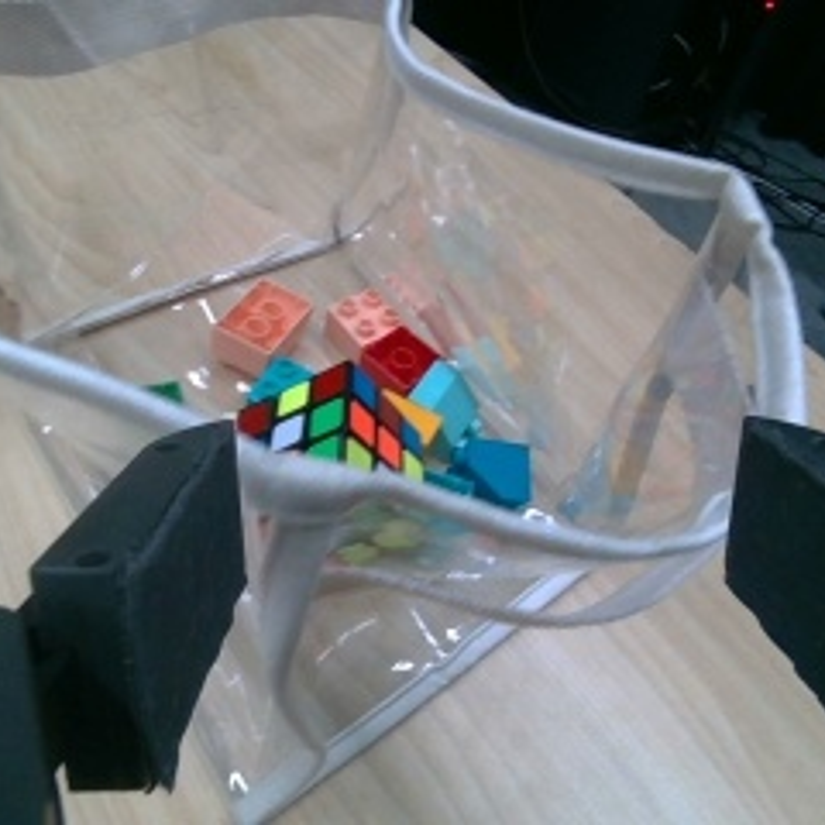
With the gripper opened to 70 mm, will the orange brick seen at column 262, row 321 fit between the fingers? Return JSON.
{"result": true}

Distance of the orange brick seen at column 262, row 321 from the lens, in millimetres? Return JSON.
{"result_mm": 372}

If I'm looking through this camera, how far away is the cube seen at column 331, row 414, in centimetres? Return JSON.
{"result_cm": 28.1}

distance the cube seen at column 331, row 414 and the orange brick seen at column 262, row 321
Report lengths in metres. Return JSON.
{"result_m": 0.112}

